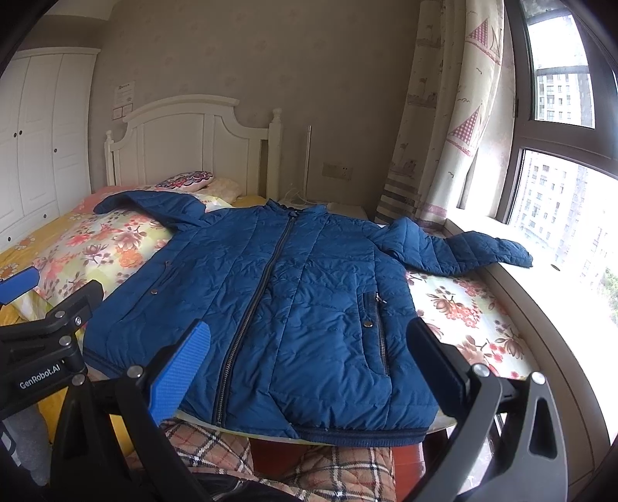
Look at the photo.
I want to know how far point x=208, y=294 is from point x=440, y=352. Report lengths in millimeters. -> Roughly 401 millimeters in a straight line.
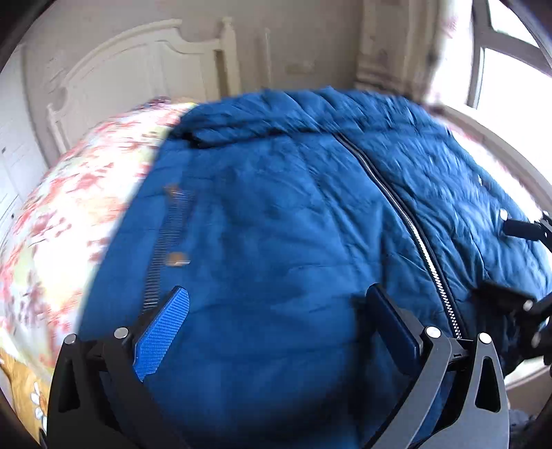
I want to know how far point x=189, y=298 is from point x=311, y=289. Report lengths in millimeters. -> Roughly 71 millimeters in a straight line.
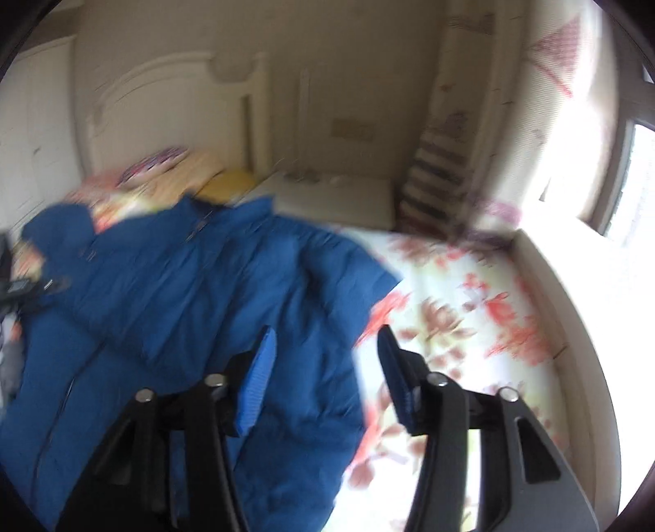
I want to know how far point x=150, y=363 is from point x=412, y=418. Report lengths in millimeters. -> Roughly 208 millimeters in a straight line.
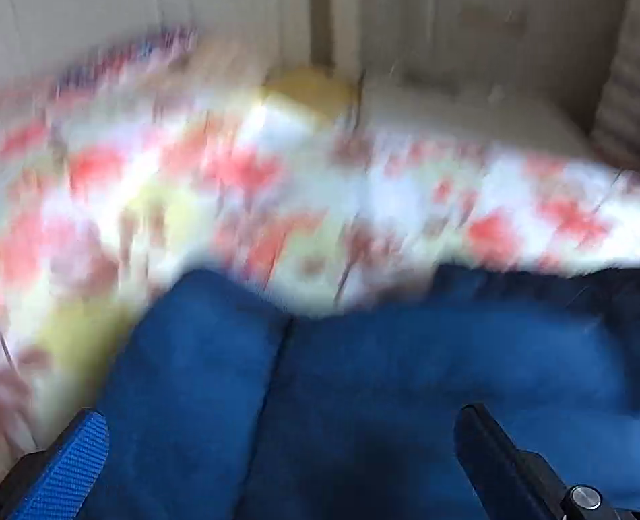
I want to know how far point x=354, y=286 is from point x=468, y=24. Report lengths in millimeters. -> Roughly 973 millimeters in a straight line.
